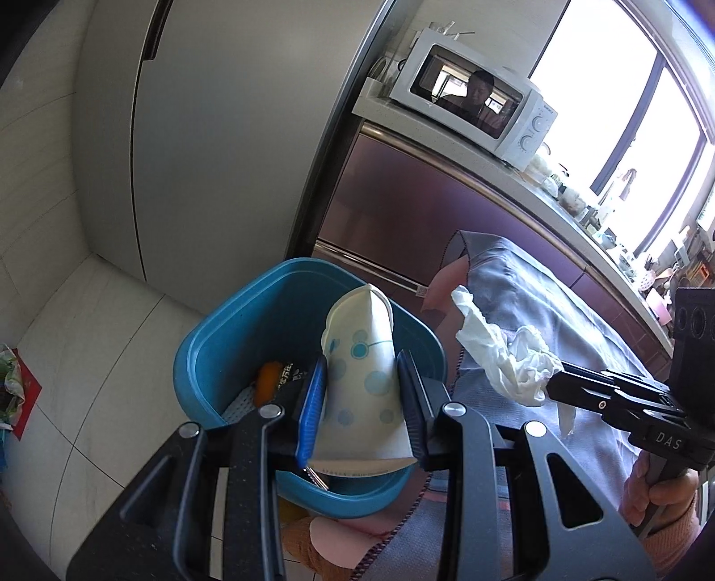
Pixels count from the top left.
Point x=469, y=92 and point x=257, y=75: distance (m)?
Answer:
About 0.519 meters.
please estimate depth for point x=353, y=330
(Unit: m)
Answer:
Estimated at 0.117 meters.
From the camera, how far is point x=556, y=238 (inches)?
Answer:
21.8 inches.
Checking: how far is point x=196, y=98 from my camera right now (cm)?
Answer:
Roughly 37.0 centimeters from the viewpoint.
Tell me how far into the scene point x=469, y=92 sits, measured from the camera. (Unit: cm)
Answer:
Around 53.7 centimeters.
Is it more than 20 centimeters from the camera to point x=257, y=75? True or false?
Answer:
true
